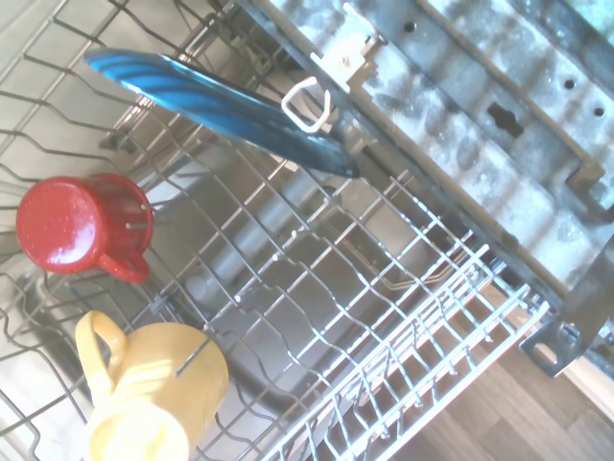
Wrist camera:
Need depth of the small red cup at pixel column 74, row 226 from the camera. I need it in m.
Around 0.479 meters.
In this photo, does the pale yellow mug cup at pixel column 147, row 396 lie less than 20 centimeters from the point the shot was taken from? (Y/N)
N
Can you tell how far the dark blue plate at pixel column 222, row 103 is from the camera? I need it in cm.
It's about 38.5 centimeters away.
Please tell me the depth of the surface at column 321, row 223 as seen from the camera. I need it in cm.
It's roughly 56.1 centimeters from the lens.
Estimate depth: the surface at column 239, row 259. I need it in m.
Around 0.584 meters.
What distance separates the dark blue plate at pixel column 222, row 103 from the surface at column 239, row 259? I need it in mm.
My estimate is 230 millimeters.
